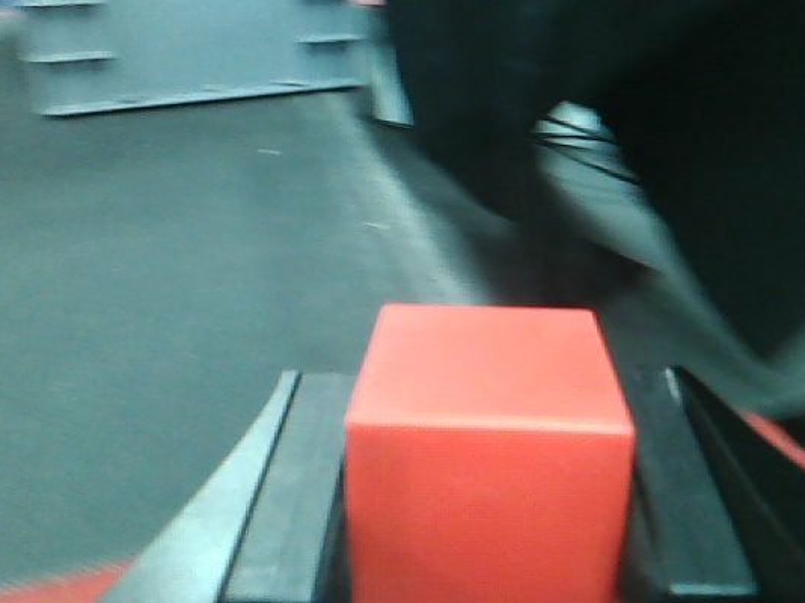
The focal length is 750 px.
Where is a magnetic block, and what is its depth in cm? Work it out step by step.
Location: (490, 456)
Opposite edges: (345, 453), (633, 453)
Apparent size = 633 − 345 = 288 px
Physical size ≈ 3.5 cm
Depth = focal length × physical size / apparent size = 750 × 3.5 / 288 = 9.1 cm
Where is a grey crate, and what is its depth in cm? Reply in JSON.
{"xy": [168, 8], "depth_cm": 92.0}
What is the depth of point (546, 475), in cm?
9.3
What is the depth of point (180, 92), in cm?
98.0
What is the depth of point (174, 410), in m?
0.461
